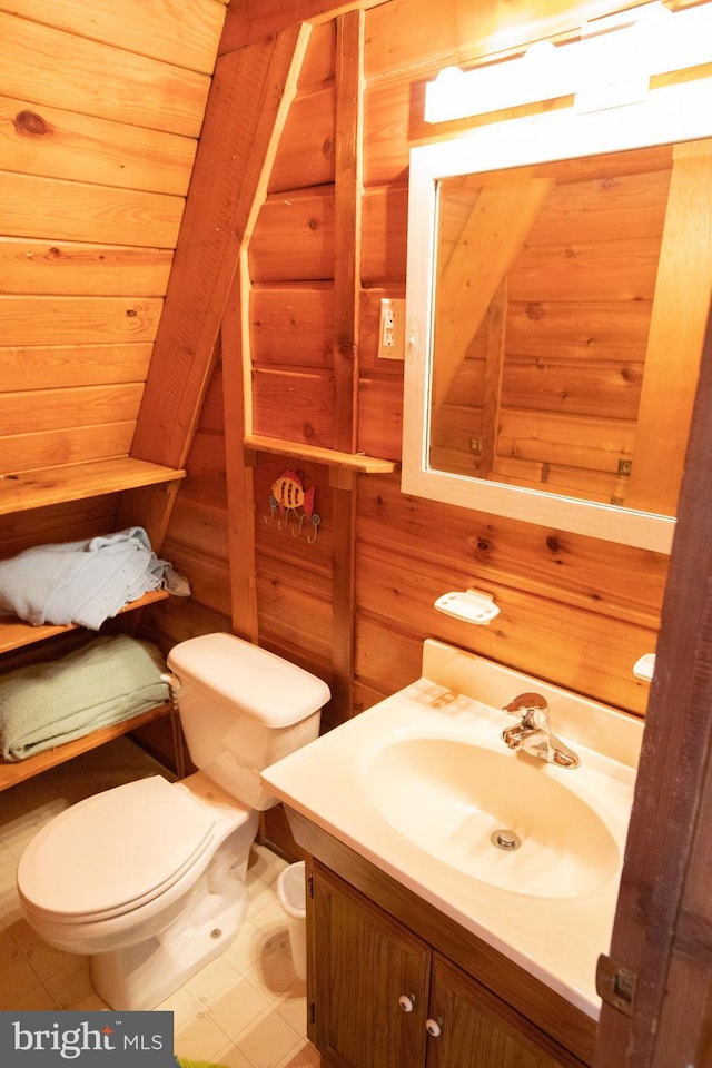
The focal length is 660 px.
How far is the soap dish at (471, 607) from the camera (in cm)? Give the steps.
Opposite edges: (440, 596), (499, 615)
Real size ≈ 12.1 cm
Apparent size = sqrt((499 - 440)^2 + (615 - 596)^2) = 62 px
Distance from the camera = focal length * real size / apparent size = 660 * 12.1 / 62 = 128.8 cm
